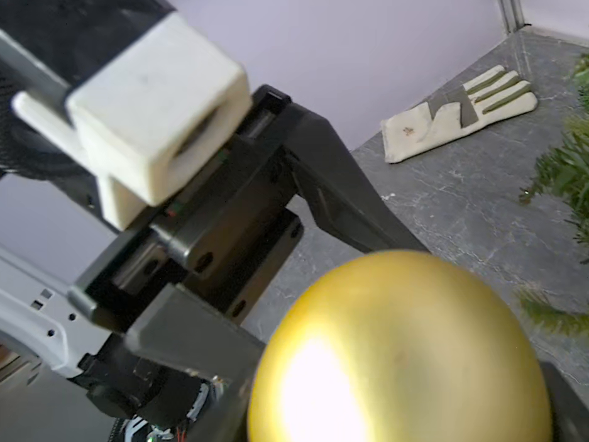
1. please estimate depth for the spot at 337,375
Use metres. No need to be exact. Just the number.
0.07
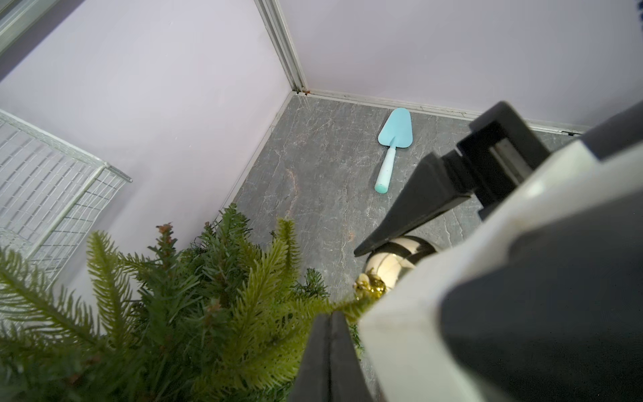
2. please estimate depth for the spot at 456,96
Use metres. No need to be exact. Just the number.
0.49
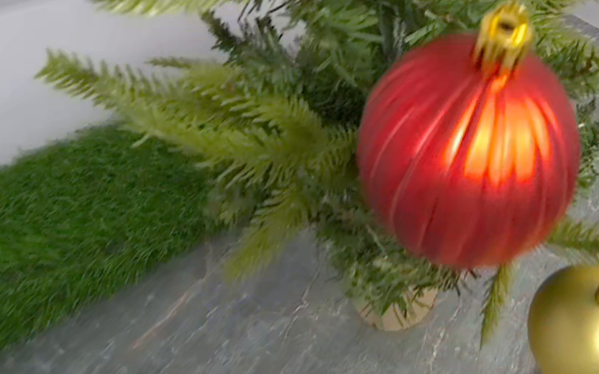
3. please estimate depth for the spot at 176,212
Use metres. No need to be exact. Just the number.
0.48
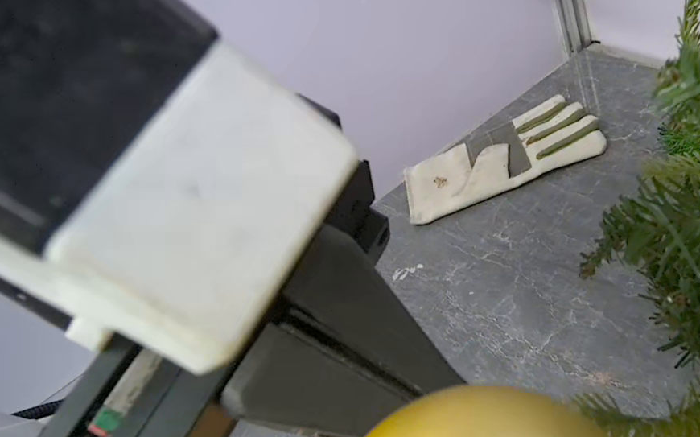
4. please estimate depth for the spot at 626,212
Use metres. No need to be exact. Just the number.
0.17
